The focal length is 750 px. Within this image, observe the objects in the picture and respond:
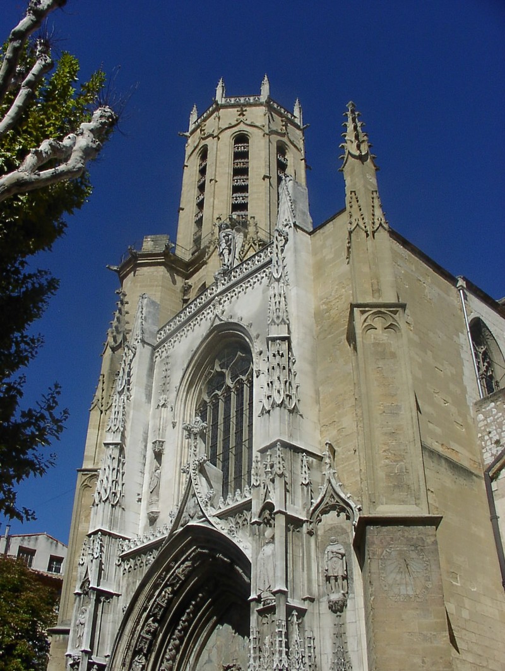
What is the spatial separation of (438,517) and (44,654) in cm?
1584

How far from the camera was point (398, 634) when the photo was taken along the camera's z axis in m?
10.3

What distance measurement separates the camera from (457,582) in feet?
40.0

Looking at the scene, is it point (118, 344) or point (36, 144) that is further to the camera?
point (118, 344)

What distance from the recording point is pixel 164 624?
50.6ft

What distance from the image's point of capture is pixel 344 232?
16344 millimetres

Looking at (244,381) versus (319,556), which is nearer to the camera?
(319,556)

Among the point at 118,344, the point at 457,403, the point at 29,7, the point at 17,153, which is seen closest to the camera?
the point at 29,7

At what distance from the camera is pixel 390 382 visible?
41.5ft

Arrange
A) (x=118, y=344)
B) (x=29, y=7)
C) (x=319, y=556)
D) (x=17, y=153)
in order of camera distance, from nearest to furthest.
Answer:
(x=29, y=7) < (x=17, y=153) < (x=319, y=556) < (x=118, y=344)

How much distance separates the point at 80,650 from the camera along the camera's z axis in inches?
601

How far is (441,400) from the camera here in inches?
583

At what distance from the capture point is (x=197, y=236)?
27.6 meters

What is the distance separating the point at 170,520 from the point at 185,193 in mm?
16703

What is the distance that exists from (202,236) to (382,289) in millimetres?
13673

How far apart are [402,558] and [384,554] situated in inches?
10.0

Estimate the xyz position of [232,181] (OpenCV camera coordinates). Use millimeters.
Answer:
(-748, -5783, 28359)

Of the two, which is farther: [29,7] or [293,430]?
[293,430]

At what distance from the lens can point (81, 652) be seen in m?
15.2

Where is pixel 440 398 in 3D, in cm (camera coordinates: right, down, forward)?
(368, 124, 1479)

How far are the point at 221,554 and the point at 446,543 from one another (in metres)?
4.35

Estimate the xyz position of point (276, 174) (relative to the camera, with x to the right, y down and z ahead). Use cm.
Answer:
(90, -611, 2869)

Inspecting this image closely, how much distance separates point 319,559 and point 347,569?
58 centimetres
